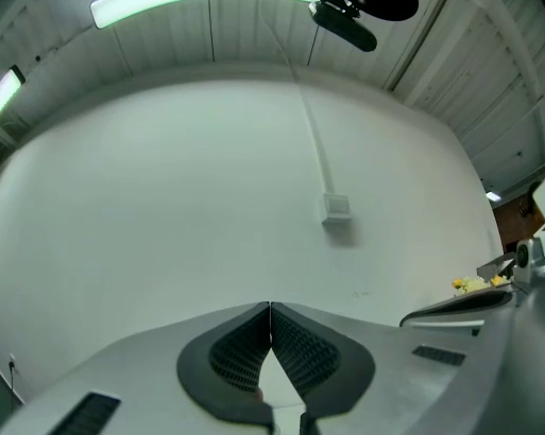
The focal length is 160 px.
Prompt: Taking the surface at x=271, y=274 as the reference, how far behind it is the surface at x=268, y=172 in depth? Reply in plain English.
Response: Subtracting the depth of the surface at x=271, y=274 from that of the surface at x=268, y=172 gives 11.9 cm.

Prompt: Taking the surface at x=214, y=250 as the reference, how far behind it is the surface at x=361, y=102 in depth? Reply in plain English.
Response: Subtracting the depth of the surface at x=214, y=250 from that of the surface at x=361, y=102 gives 43.1 cm.

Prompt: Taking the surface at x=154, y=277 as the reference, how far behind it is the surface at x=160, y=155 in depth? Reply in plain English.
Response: Subtracting the depth of the surface at x=154, y=277 from that of the surface at x=160, y=155 gives 14.8 cm.

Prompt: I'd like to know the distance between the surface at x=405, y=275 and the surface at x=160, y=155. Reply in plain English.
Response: In the real scene, the surface at x=405, y=275 and the surface at x=160, y=155 are separated by 99.7 cm, point to point.

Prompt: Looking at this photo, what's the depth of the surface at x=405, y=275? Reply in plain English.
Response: The depth of the surface at x=405, y=275 is 45.4 cm.

